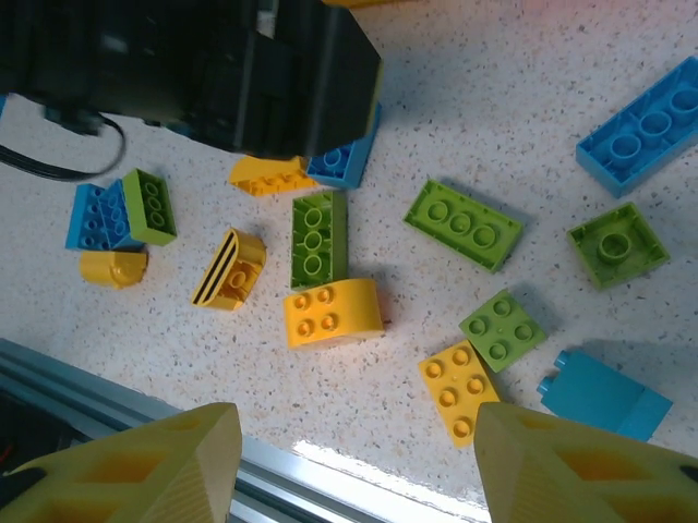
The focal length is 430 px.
Distance from camera to the flat yellow lego at column 464, row 389 minus distance to the surface at column 255, row 76: what is it (inches)? Tell me briefly.
Looks like 2.8 inches.
What's the camera's distance to the curved yellow lego at column 333, row 311 (inches)? Tell me briefly.
Depth: 9.6 inches.
How distant is the curved yellow lego at column 333, row 311 from the flat yellow lego at column 464, row 389 (inches)? Tell me briefly.
Roughly 3.2 inches in a straight line.
distance camera the surface at column 69, row 94
[inches] Tell me briefly.
Looks like 5.3 inches.
From where this photo was taken, how far away is the surface at column 206, row 31 (inches)? Tell me briefly.
Somewhere near 6.1 inches.
How far away from the viewer does the surface at column 581, row 420 sit (inches)? Tell me briefly.
7.2 inches or so.
How much further away from here is the surface at column 237, row 366 than the surface at column 638, row 190 (inches)? Answer in a sentence.
The surface at column 237, row 366 is farther by 3.7 inches.
